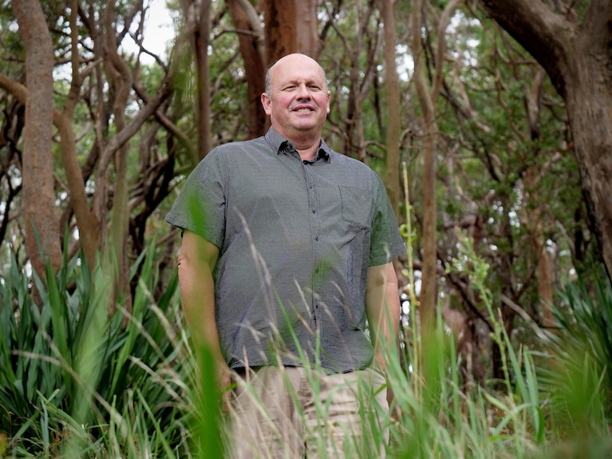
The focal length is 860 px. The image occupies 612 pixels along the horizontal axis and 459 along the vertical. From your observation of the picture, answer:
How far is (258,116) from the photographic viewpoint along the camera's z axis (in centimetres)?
698

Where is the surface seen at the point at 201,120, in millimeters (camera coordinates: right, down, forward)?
(-816, -847, 6715)

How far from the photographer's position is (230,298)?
9.48ft

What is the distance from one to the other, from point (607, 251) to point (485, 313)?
880 cm

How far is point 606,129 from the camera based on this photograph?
253 inches

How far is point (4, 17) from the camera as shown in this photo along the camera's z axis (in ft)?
39.1

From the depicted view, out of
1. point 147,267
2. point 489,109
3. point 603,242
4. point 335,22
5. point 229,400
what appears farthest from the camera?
point 489,109

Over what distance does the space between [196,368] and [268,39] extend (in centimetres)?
474

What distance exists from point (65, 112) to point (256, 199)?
5.62m

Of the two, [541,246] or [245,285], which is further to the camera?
[541,246]

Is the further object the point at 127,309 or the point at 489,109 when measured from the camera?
the point at 489,109

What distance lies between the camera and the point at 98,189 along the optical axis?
8.84m

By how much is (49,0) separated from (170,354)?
6773 mm

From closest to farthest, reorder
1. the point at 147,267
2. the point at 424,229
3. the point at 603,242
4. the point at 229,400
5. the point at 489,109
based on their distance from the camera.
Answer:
the point at 229,400 → the point at 147,267 → the point at 603,242 → the point at 424,229 → the point at 489,109

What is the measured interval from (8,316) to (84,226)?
123 inches

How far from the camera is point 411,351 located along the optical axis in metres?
2.16

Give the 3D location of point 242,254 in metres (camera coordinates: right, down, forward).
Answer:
(-0.21, 0.08, 2.87)

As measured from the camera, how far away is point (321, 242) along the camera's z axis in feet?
9.53

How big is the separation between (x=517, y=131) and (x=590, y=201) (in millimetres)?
7278

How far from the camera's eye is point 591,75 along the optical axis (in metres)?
6.57

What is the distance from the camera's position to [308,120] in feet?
9.79

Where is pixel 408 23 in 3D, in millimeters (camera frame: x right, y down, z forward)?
(2061, -4156, 17424)
